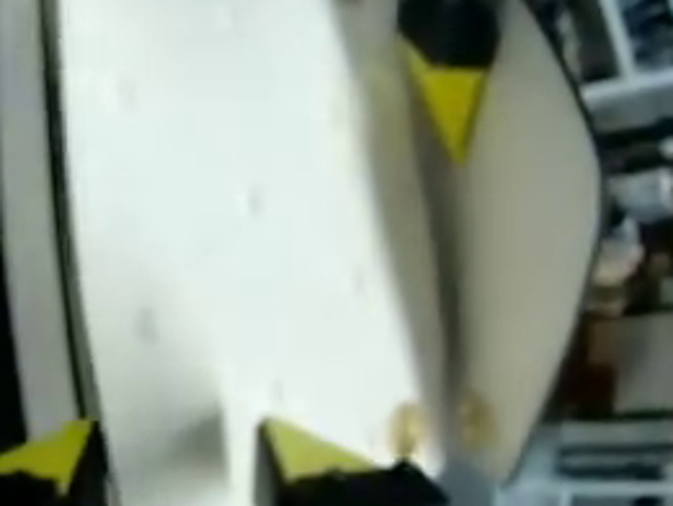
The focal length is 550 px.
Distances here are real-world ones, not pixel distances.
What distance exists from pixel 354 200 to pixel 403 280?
0.116 ft

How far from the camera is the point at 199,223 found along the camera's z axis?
12.0 centimetres

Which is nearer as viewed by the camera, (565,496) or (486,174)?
(486,174)

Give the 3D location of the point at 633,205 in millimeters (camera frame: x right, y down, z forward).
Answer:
(2317, -308, 3780)

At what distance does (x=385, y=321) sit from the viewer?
175mm

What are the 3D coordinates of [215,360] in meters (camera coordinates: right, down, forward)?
(-0.027, 0.024, 0.121)

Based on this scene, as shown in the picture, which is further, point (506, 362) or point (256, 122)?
point (506, 362)

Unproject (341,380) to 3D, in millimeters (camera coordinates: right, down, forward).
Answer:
(3, 36, 156)

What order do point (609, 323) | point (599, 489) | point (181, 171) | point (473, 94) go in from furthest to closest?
point (609, 323) > point (599, 489) > point (473, 94) > point (181, 171)

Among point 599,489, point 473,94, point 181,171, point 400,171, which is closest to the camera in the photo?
point 181,171

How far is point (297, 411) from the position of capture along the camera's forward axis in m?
0.142

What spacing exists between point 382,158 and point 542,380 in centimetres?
8.7

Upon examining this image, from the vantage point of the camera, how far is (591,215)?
0.427 feet

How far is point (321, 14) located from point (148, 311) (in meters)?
0.110

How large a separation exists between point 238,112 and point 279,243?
35 mm

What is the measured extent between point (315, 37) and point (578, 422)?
348.3 cm

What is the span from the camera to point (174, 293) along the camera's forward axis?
112 millimetres

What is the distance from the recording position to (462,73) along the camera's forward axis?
0.542 feet

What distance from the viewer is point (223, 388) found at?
0.122 metres

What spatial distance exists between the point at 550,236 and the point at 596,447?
3.484 metres

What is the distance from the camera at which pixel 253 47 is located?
138 mm

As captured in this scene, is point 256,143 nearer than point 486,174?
Yes

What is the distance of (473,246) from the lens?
7.29 inches
